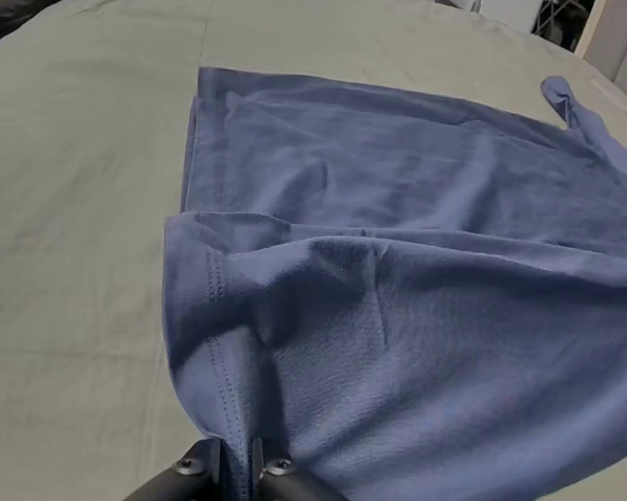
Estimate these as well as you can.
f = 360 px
How much more depth does the surface at <170, 62> have than the surface at <212, 256>? A rough figure will do.
7 inches

please estimate depth for the surface at <490, 170>
A rough figure will do.
11 inches

What's the camera depth reading for the surface at <130, 418>? A rough figure will do.
5 inches

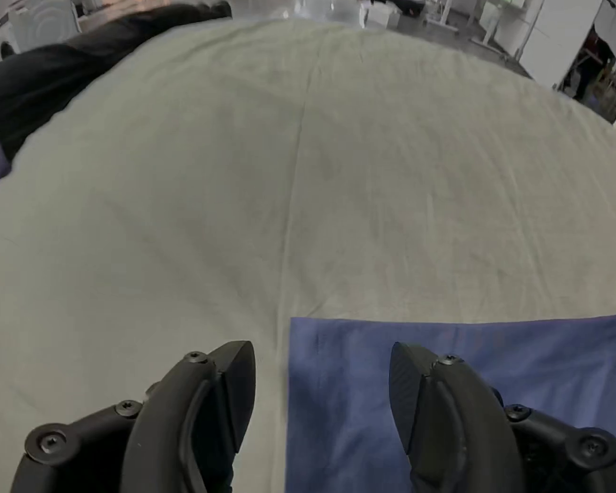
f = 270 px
How much more depth does the surface at <366, 126> have than the surface at <106, 314>? A rough figure will do.
4 inches

please estimate depth for the surface at <518, 302>
A rough figure will do.
6 inches

What's the camera depth reading for the surface at <408, 11>? A rough figure will do.
90 inches

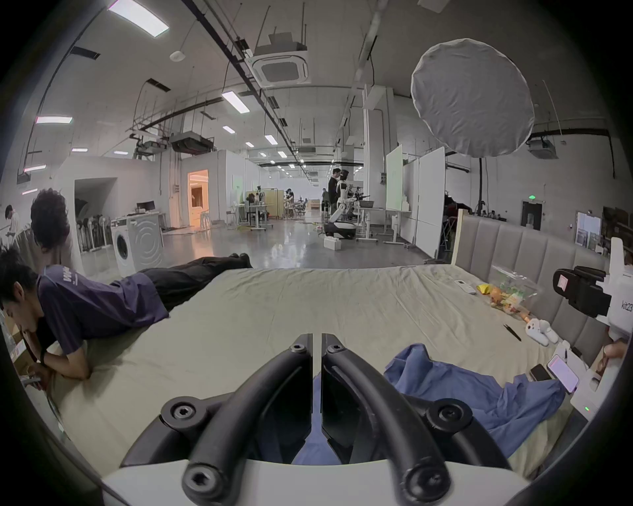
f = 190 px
How much more depth does the surface at <458, 363> have than the surface at <269, 369>? A rough figure will do.
11 inches

please estimate depth for the surface at <409, 216>
A rough figure will do.
144 inches

What's the camera depth reading for the surface at <333, 221>? A rough figure will do.
165 inches

